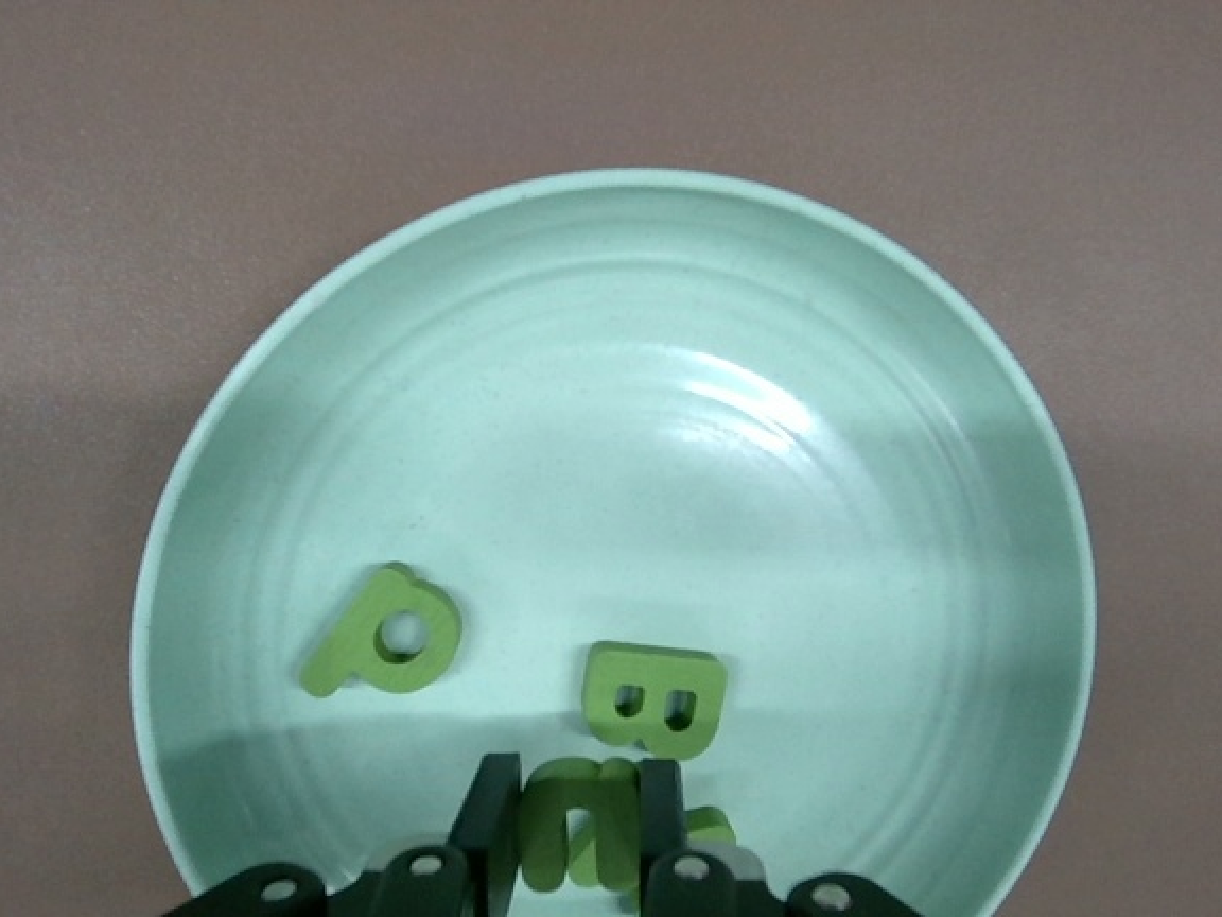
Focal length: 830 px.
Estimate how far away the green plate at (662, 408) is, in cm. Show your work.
True size ≈ 18.6 cm
Edge pixels: (158, 512), (1091, 571)
Size in the image = √((1091 − 158)² + (571 − 512)²) = 935 px
Depth = focal length × true size / size in the image = 830 × 18.6 / 935 = 16.5 cm
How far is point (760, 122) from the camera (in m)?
0.179
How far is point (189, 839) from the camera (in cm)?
15.7
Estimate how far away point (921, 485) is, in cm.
18.6
